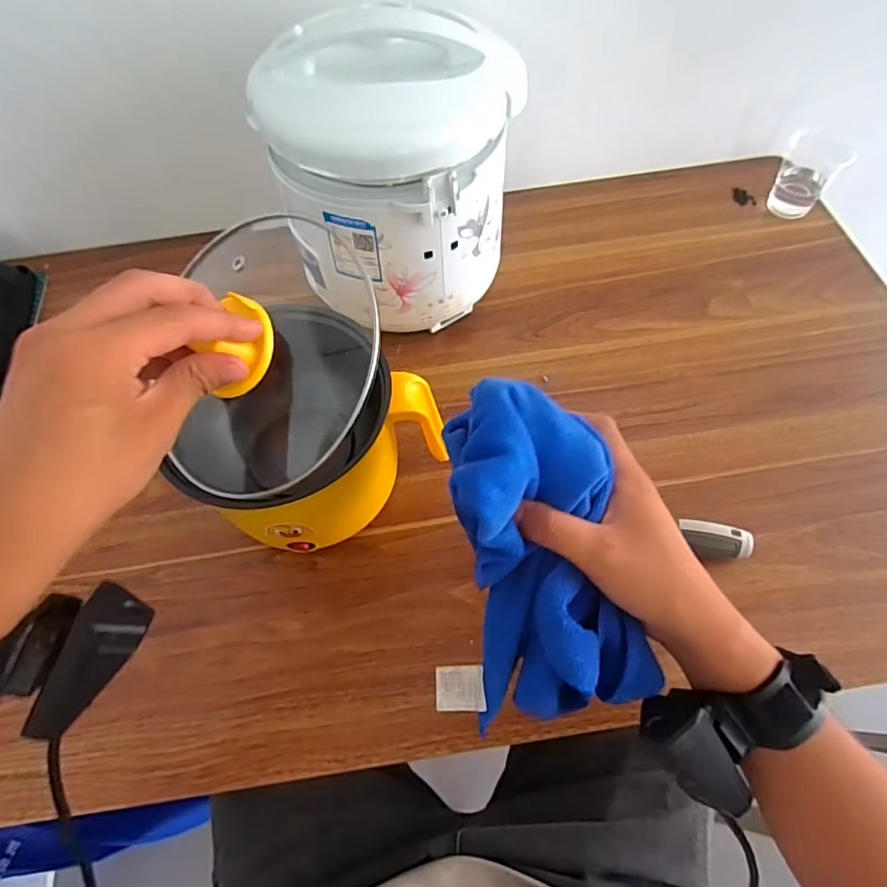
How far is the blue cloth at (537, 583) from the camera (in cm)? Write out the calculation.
Edge pixels: (496, 378), (562, 717)
Real span ≈ 18.7 cm
Span in pixels = sqrt((562 - 496)^2 + (717 - 378)^2) = 345 px
Focal length ≈ 540 px
Depth = focal length * real span / span in pixels = 540 * 18.7 / 345 = 29.3 cm
